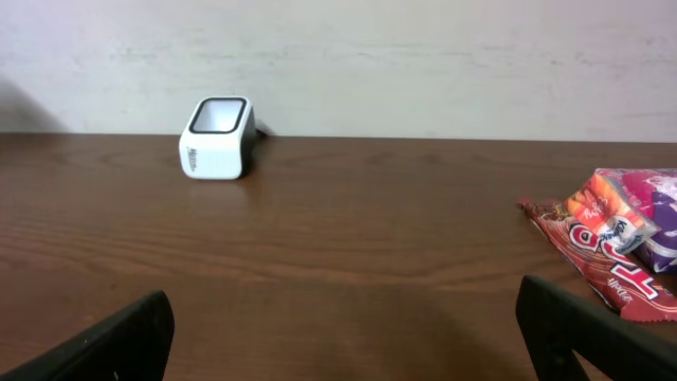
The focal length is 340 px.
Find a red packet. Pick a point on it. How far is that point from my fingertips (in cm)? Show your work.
Where the fingertips would meet: at (334, 315), depth: about 9.5 cm
Red packet: at (633, 294), depth: about 27.7 cm
Forward = object depth - fingertip depth = 27.7 - 9.5 = 18.2 cm
Right of the fingertips: about 24.2 cm
Down from the fingertips: about 5.1 cm
Distance = sqrt(forward^2 + right^2 + down^2) = sqrt(18.2^2 + 24.2^2 + 5.1^2) = 30.7 cm
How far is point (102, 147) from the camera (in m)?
0.597
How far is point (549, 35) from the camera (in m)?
0.488
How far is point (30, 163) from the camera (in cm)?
54.9
